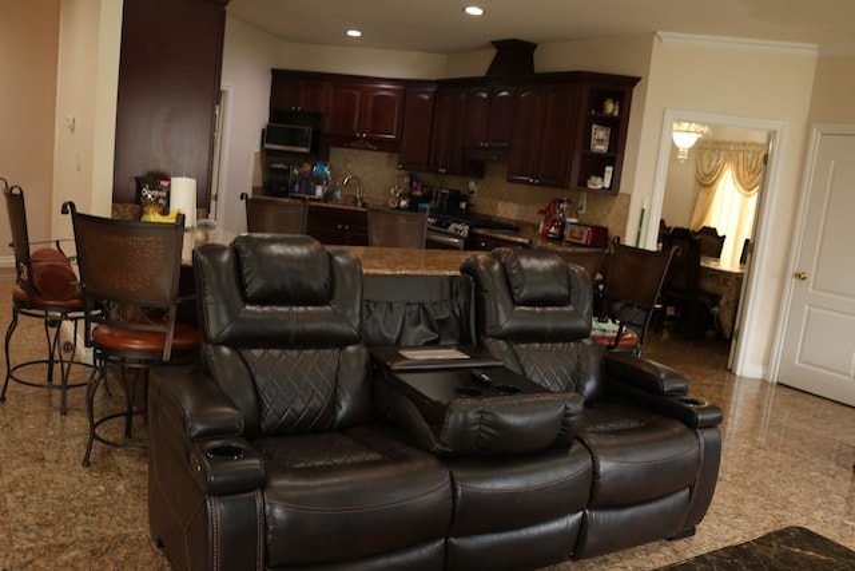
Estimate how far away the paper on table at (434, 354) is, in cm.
317.6
